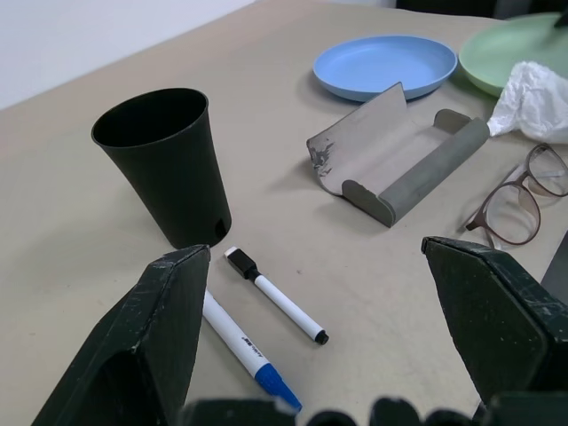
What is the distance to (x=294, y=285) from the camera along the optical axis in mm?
254

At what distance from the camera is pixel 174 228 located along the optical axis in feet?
0.860

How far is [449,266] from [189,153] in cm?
17.3

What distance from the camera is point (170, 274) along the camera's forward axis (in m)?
0.075

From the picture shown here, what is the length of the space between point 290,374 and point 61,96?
1.820 ft

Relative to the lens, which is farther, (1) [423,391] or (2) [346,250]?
(2) [346,250]

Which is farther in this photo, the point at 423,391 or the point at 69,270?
the point at 69,270

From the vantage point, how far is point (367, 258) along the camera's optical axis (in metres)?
0.265

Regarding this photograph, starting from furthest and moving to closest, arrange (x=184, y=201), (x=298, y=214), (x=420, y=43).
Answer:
(x=420, y=43)
(x=298, y=214)
(x=184, y=201)

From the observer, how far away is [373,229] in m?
0.285

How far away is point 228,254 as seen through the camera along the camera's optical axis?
0.271 m

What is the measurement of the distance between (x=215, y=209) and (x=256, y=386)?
125 millimetres

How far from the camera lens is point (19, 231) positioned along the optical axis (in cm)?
32.6

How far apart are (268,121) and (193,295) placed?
350 mm

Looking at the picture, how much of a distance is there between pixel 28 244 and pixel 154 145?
200 mm

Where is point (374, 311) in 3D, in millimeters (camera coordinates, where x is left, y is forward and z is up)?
(-60, 235, -65)

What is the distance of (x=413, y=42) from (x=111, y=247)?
48.3cm

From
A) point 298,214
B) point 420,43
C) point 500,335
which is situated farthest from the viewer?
point 420,43

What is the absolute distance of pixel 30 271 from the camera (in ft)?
0.949

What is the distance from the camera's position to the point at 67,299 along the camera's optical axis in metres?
0.265

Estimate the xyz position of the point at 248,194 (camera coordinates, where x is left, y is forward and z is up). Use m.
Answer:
(0.033, 0.328, 0.018)

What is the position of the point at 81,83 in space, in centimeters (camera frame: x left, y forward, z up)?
(32.8, 56.2, 21.1)

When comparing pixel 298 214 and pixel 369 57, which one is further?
pixel 369 57
